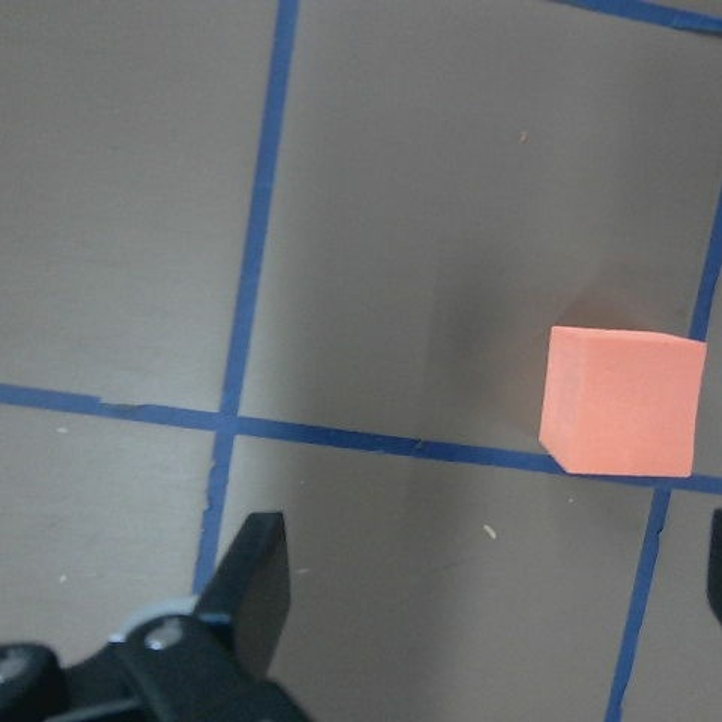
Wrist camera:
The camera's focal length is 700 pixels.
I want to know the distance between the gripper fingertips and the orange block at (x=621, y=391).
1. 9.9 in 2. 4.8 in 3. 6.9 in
3
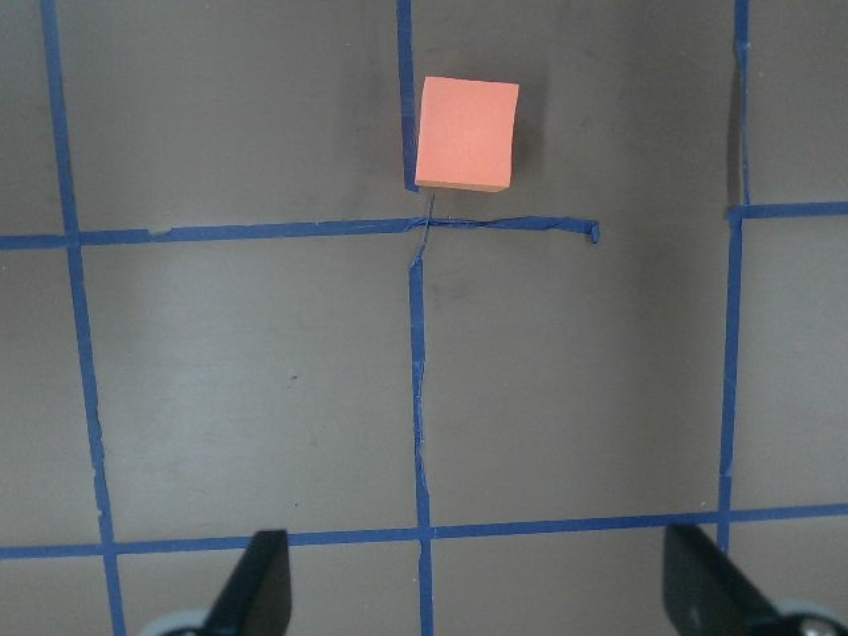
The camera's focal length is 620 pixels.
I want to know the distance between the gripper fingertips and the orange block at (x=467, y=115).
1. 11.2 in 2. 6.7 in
1
